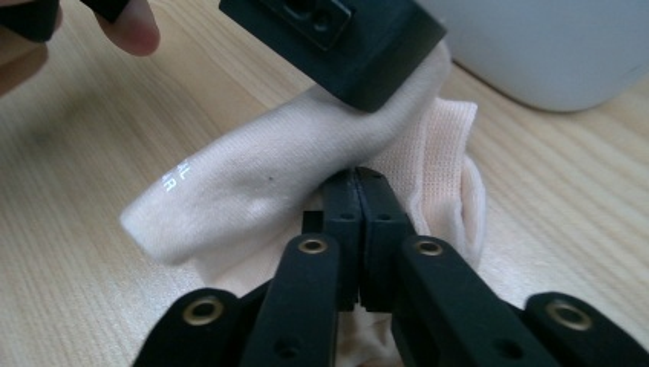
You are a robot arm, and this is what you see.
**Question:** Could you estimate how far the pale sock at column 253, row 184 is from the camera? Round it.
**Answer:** 8cm

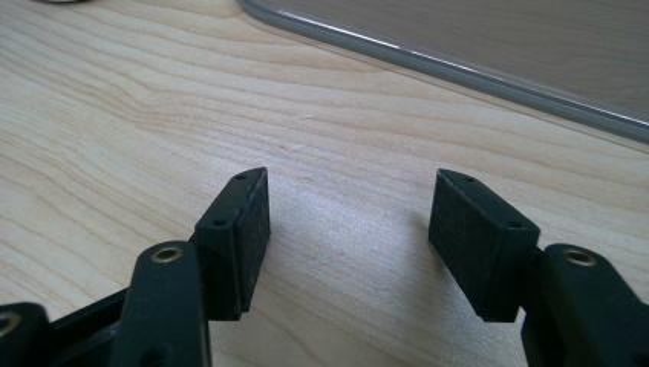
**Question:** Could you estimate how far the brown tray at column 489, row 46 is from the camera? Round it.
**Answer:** 15cm

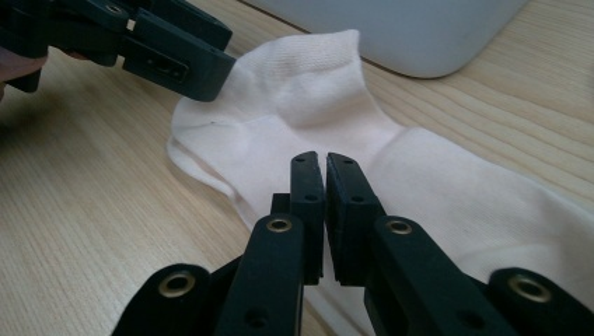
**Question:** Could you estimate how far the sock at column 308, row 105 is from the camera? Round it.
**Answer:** 13cm

